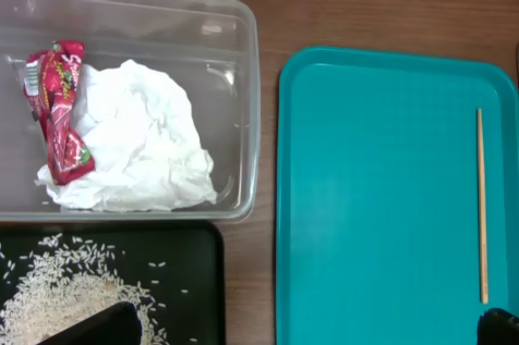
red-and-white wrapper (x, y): [59, 109]
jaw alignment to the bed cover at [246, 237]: No bed cover visible.
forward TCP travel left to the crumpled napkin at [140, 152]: 0.258 metres.
